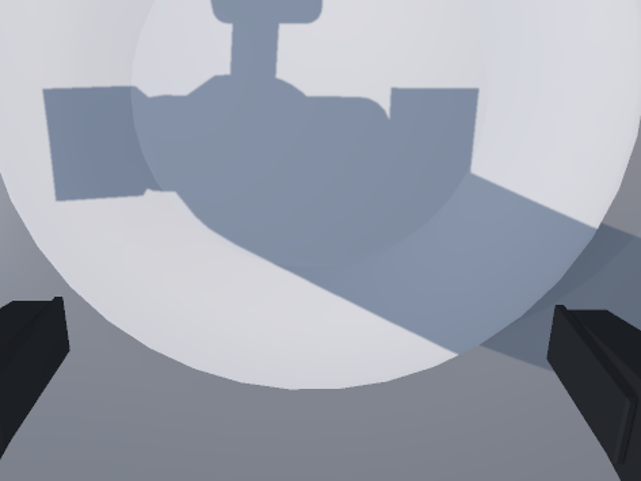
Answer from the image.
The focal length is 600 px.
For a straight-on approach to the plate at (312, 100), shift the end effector 1 mm right and 8 mm up.
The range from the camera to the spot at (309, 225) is 262 mm.
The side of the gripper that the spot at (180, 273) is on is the left.
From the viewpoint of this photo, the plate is 244 mm away.
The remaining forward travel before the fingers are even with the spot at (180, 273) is 152 mm.
